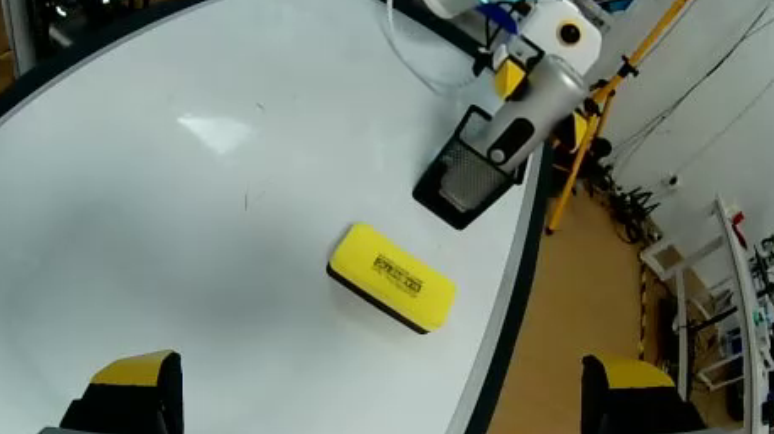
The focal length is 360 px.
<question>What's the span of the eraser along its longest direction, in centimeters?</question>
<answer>~11.4 cm</answer>
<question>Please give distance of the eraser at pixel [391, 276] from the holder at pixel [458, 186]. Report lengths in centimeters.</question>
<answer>~12.2 cm</answer>
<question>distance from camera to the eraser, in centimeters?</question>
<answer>~29.4 cm</answer>
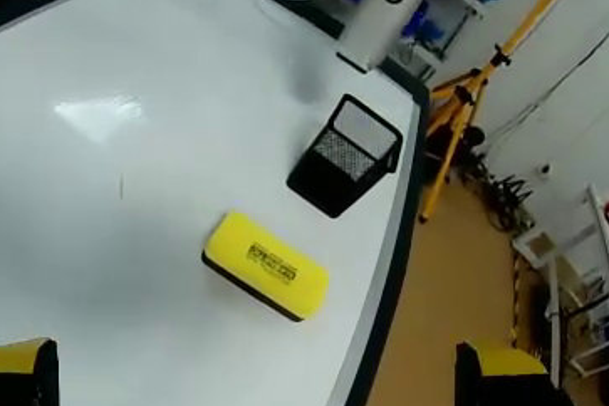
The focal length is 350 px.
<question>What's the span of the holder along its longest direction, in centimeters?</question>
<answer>~11.9 cm</answer>
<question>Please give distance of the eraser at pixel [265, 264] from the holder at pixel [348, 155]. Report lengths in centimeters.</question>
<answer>~12.8 cm</answer>
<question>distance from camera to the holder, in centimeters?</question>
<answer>~32.6 cm</answer>
